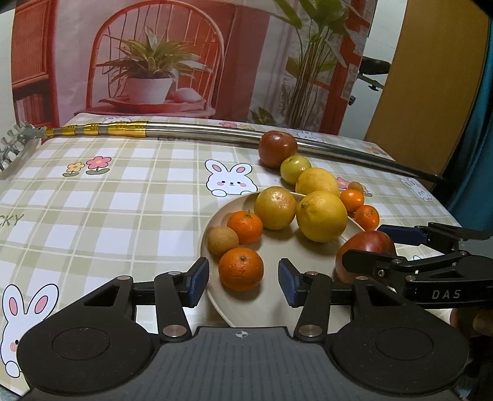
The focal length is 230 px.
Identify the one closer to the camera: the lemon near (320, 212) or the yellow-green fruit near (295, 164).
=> lemon
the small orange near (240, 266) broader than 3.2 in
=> no
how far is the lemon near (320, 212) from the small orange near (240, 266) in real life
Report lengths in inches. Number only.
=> 4.0
